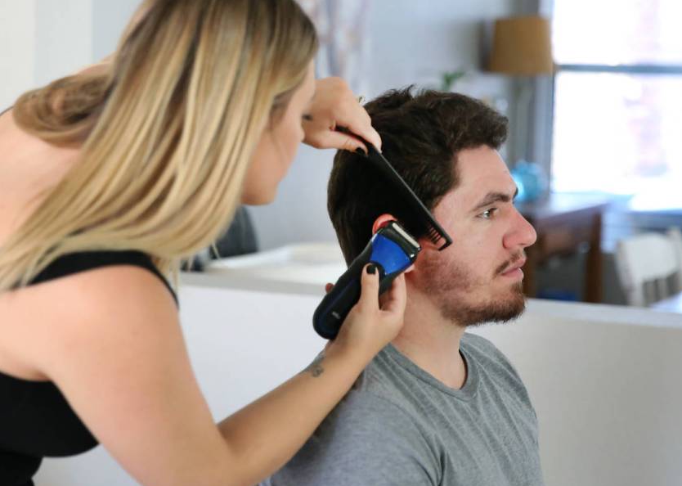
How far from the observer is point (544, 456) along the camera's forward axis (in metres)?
1.75

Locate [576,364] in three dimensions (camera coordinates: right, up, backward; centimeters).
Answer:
(39, -20, -171)

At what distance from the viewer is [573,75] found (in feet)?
18.3

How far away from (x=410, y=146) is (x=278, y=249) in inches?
86.1

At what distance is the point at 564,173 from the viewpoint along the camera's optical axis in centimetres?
564

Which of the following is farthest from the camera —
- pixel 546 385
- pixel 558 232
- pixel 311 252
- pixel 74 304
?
pixel 558 232

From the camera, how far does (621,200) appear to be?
17.5ft

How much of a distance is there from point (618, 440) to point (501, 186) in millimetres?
614

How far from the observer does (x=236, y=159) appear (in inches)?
32.9

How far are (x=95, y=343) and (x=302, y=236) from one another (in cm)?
310

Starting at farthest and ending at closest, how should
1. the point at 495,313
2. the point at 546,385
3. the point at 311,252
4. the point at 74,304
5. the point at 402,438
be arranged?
the point at 311,252 > the point at 546,385 > the point at 495,313 > the point at 402,438 > the point at 74,304

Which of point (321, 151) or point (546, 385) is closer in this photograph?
point (546, 385)

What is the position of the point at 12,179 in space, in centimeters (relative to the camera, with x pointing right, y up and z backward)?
(-29, 6, -90)

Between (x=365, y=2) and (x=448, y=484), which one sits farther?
(x=365, y=2)

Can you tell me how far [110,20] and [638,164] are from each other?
3.81m

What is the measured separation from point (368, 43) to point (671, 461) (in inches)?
105

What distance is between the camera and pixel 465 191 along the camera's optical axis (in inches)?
51.3

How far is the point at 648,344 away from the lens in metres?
1.65

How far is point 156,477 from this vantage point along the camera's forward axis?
2.77 feet

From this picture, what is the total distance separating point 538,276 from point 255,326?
3831 mm

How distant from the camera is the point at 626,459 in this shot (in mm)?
1703

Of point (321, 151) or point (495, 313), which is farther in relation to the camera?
point (321, 151)

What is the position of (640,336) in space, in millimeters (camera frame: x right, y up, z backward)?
(482, -151, -1659)
